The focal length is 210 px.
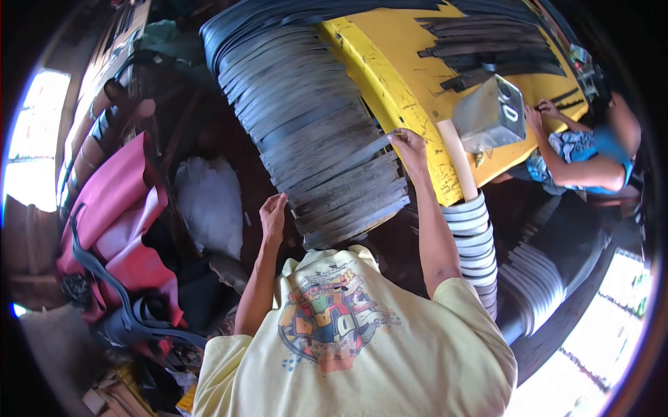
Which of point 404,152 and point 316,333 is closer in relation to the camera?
point 316,333

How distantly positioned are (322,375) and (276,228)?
36.0 cm

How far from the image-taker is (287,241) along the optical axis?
1332 mm

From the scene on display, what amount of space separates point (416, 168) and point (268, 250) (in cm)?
37.9

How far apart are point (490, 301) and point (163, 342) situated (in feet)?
4.35

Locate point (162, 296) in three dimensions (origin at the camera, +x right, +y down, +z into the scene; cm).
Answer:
(-64.6, 29.4, 59.6)

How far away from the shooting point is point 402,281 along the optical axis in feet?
4.73

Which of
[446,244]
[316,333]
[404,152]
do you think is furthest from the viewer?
[404,152]

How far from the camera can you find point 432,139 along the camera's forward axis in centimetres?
54.6

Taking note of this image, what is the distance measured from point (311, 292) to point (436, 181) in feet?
1.51

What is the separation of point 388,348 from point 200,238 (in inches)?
50.27

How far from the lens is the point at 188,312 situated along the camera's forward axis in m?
0.60

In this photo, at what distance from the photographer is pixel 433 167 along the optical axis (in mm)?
554

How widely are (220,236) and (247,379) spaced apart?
1.17 metres

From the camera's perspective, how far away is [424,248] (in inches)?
16.59

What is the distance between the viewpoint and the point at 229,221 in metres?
1.21

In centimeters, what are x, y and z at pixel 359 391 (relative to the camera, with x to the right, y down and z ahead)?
(2.9, 17.0, 16.1)

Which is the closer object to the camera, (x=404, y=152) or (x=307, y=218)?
(x=404, y=152)

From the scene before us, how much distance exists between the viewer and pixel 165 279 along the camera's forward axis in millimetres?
581

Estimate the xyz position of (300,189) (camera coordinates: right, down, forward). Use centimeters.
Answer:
(-8.2, -8.6, 57.7)

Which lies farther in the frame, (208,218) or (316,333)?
(208,218)

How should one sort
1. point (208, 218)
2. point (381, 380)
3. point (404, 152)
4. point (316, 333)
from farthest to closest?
point (208, 218), point (404, 152), point (316, 333), point (381, 380)

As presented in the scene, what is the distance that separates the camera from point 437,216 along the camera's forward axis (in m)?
0.41
